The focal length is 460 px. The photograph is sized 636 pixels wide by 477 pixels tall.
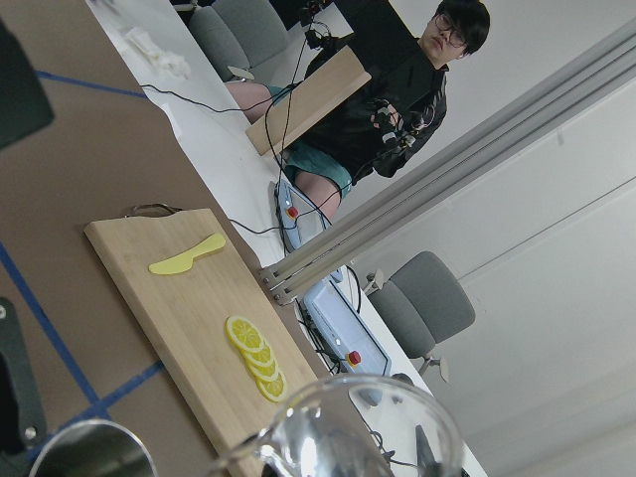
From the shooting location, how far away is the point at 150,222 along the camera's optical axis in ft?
1.90

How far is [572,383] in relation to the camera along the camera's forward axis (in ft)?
8.27

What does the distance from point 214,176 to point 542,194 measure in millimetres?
1926

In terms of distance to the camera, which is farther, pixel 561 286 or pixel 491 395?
pixel 491 395

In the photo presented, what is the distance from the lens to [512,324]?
8.414 ft

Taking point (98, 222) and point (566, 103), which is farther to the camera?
point (566, 103)

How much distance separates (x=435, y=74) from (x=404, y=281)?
124.9 centimetres

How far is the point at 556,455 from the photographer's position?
227.2 cm

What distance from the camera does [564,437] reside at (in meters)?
2.33

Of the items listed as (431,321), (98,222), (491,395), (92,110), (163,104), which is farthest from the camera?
(491,395)

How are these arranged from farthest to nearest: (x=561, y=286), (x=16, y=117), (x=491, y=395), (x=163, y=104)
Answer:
(x=491, y=395) > (x=561, y=286) > (x=163, y=104) > (x=16, y=117)

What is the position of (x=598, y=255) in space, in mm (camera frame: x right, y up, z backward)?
(1445, -98, -2371)

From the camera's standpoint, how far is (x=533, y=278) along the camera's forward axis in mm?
2484

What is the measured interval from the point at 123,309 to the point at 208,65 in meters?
1.18

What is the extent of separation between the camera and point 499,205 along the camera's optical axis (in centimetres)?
246.4

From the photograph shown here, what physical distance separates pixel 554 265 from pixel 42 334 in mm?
2529

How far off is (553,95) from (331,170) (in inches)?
42.65

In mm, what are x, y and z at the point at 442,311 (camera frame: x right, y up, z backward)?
(611, -369, -2274)

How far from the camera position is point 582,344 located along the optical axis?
2.47 m

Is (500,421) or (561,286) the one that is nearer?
(561,286)

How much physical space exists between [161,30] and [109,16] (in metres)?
0.23

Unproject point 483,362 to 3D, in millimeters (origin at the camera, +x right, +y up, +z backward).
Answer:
(949, -724, -2654)

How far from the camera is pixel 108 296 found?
0.48 meters
